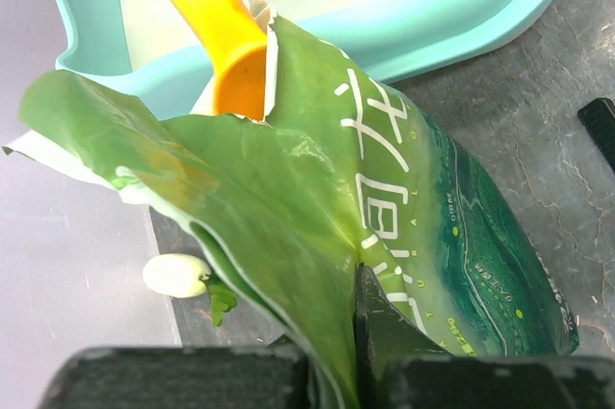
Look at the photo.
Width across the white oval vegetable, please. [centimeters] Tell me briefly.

I'd say 6 cm.

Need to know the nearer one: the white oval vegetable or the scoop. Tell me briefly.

The scoop.

